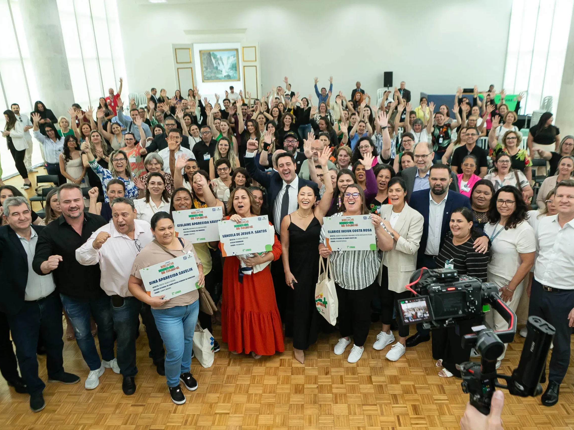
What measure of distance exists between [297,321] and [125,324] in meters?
1.51

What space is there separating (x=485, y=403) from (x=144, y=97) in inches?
734

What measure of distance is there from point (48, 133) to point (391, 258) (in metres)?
7.01

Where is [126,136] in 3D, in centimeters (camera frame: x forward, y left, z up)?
(582, 239, 116)

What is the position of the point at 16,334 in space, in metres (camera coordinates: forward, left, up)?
(3.14, 2.15, -0.95)

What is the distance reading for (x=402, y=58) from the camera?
53.1ft

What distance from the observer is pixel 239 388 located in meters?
3.47

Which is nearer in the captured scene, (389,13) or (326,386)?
(326,386)

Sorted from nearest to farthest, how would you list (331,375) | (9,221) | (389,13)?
(9,221) → (331,375) → (389,13)

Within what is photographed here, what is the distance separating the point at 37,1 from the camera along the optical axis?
10.1m

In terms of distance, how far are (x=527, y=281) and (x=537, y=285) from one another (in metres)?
0.63

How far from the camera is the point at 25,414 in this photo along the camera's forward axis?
3258 millimetres

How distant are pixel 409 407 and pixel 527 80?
48.9 feet

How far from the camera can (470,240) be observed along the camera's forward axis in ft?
10.3

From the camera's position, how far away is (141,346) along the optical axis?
413cm

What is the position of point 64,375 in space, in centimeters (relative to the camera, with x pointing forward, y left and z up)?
(360, 204, -148)

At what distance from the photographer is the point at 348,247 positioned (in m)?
3.29

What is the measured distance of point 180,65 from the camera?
54.6 ft

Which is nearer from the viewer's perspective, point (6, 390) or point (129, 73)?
point (6, 390)

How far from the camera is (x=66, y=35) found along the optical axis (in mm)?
13495

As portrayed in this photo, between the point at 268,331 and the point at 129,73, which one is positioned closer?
the point at 268,331

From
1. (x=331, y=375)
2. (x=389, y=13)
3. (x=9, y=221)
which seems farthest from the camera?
(x=389, y=13)

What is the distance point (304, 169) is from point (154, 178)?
1.90 metres
